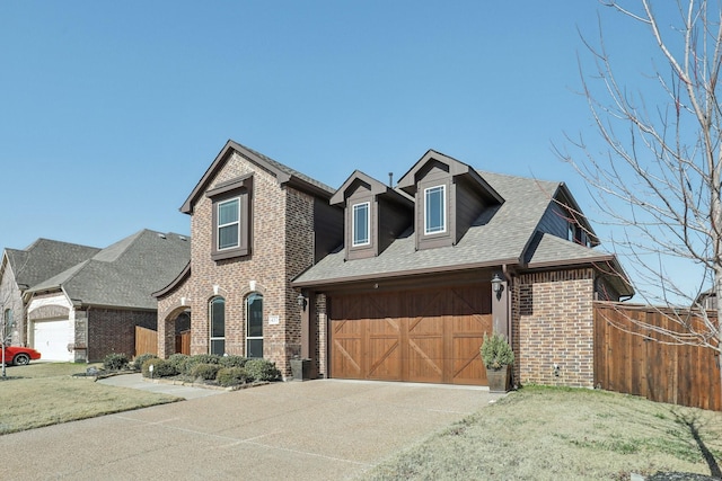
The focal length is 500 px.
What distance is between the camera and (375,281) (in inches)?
544

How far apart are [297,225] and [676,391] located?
10798 mm

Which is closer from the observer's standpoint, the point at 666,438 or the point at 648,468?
the point at 648,468

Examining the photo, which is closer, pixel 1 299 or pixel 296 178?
pixel 296 178

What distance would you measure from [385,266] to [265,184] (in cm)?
504

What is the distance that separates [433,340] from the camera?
1302 centimetres

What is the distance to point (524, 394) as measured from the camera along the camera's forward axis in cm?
1024

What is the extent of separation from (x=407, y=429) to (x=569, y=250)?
243 inches

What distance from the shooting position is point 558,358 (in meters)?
11.3

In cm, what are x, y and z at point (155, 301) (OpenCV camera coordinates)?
(-1144, 339, 2752)

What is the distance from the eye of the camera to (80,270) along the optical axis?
26500 mm

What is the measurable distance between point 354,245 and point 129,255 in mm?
20291

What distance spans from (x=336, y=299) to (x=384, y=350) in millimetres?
2267

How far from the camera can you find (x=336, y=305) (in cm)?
1519

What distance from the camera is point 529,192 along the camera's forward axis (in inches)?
627

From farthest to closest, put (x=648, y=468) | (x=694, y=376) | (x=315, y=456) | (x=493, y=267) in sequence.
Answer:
(x=493, y=267) → (x=694, y=376) → (x=315, y=456) → (x=648, y=468)

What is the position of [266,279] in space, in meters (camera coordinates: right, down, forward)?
(-2.96, 1.24, 15.57)

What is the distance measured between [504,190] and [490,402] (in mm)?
8846

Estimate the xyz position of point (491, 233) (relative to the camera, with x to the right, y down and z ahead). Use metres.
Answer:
(3.58, -0.19, 13.60)

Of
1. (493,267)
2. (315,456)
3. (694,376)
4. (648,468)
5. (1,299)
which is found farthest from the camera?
(1,299)

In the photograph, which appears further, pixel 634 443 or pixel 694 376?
pixel 694 376

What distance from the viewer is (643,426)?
24.9ft

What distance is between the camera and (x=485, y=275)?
1207 centimetres
